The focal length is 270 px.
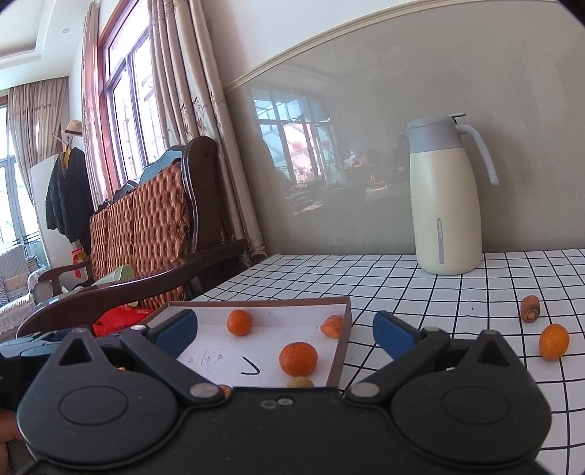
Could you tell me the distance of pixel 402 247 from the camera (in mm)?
598

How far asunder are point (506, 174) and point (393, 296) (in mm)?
350

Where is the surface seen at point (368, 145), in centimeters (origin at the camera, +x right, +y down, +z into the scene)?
(18.7, -23.4, 57.4)

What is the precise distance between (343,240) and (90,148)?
78.96 inches

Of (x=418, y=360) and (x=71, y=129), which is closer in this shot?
(x=418, y=360)

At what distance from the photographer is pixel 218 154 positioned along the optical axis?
2.590ft

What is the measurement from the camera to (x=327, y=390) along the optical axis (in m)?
0.058

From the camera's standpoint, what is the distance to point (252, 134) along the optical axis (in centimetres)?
76.8

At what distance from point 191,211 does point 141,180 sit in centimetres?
48.6

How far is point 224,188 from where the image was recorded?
811 millimetres

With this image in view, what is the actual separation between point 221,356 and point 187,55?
0.914 m

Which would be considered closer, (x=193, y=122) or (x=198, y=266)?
(x=198, y=266)

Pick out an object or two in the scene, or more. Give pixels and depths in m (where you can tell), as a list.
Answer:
- carrot stub [529, 307]
- box [342, 338]: 0.283 m
- yellowish fruit [299, 382]
- cream thermos jug [446, 197]: 0.384 m
- tablecloth [457, 300]: 0.342 m
- tangerine [553, 341]

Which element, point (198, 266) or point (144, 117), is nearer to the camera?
point (198, 266)

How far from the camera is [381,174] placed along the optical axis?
57.8 centimetres

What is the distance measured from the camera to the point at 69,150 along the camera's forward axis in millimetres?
1796

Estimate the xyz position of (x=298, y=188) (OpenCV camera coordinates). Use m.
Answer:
(0.034, -0.163, 0.731)

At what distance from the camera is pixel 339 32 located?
1.635 feet
